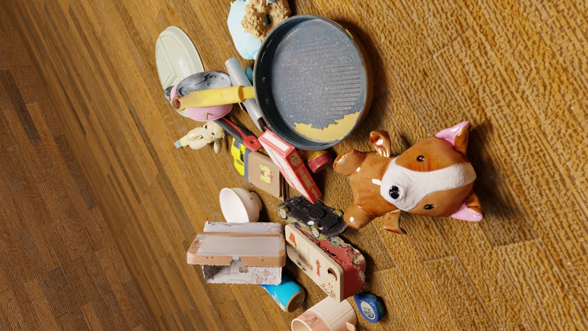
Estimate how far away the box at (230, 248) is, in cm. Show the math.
Edge pixels: (187, 253), (286, 255)
Actual size ≈ 20.4 cm
Apparent size = √((286 - 187)² + (255 - 253)²) = 99 px
Focal length ≈ 420 px
Distance = focal length · actual size / apparent size = 420 · 20.4 / 99 = 86.5 cm
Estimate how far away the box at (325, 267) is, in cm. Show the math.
Edge pixels: (288, 223), (359, 291)
Actual size ≈ 18.3 cm
Apparent size = √((359 - 288)² + (291 - 223)²) = 98 px
Distance = focal length · actual size / apparent size = 420 · 18.3 / 98 = 78.4 cm
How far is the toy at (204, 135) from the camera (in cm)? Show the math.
Edge pixels: (184, 137), (225, 137)
Actual size ≈ 9.5 cm
Apparent size = 225 - 184 = 41 px
Distance = focal length · actual size / apparent size = 420 · 9.5 / 41 = 97.3 cm
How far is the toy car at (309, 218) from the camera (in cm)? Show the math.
Edge pixels: (280, 203), (344, 231)
Actual size ≈ 12.9 cm
Apparent size = √((344 - 280)² + (231 - 203)²) = 70 px
Distance = focal length · actual size / apparent size = 420 · 12.9 / 70 = 77.4 cm
